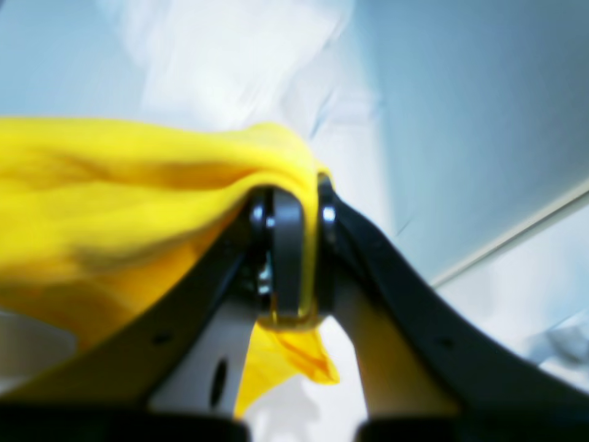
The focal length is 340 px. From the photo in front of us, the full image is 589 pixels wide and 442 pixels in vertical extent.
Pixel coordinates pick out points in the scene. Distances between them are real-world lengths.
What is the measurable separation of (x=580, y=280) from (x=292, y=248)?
22.91 inches

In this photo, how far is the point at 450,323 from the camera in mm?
61

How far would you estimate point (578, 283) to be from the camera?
0.481m

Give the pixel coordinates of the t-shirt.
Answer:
[61, 202]

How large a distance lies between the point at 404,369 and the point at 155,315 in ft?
0.155

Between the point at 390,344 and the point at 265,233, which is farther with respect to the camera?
the point at 265,233

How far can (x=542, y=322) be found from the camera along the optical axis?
0.452 m

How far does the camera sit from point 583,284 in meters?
0.482

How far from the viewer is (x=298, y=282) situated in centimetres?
9.5

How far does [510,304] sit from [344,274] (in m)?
0.473

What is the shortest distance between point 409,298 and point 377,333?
1.0 centimetres

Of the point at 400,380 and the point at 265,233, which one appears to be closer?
the point at 400,380

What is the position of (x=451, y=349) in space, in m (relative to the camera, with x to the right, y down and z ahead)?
(0.026, 0.021, 0.055)

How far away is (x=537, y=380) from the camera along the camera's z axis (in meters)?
0.049

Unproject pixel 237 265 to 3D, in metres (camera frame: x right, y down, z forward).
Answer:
(-0.013, 0.010, 0.079)

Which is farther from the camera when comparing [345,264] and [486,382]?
[345,264]

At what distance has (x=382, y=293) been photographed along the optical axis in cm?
6.8

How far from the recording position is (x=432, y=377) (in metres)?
0.051
